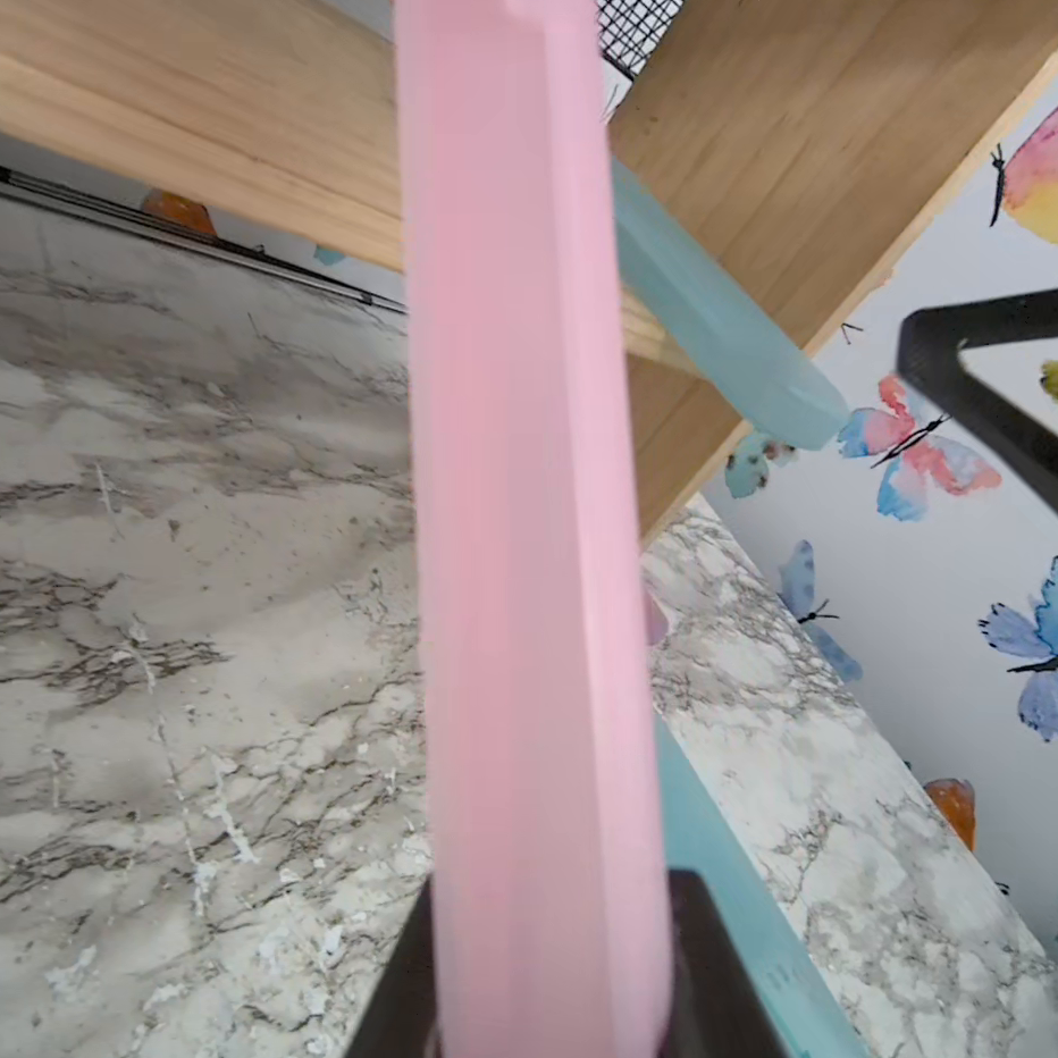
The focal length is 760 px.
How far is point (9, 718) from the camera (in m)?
0.273
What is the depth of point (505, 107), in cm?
7.2
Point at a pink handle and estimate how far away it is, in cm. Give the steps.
Location: (547, 836)
Endpoints: (415, 447), (630, 437)
Size in pixels = √((630 - 415)² + (447 - 437)²) = 215 px
Real size ≈ 2.0 cm
Distance from the camera = focal length · real size / size in pixels = 760 · 2.0 / 215 = 7.1 cm
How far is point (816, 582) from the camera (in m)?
0.781
